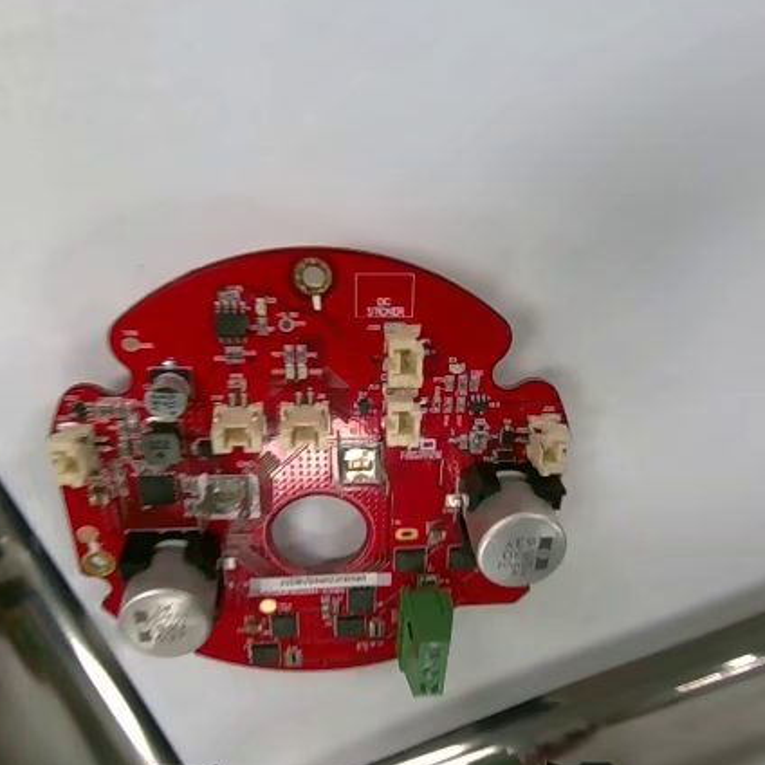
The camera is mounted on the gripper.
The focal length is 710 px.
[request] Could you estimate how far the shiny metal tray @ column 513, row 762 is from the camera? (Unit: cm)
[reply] 16 centimetres
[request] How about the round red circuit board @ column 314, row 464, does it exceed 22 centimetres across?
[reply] no
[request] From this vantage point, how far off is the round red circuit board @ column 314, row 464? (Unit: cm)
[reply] 13 centimetres
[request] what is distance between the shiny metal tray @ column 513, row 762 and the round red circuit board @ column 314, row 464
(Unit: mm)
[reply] 86 millimetres
